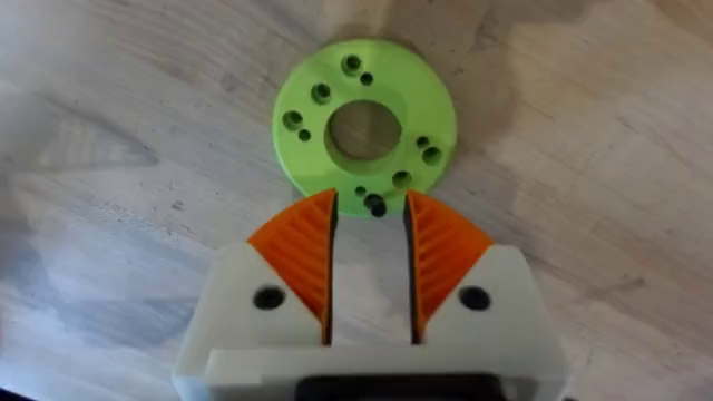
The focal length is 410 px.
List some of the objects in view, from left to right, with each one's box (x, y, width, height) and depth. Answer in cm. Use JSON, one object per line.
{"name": "green plastic ring", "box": [273, 39, 184, 177], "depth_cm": 18.7}
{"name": "black screw", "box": [364, 194, 23, 23], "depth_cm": 21.2}

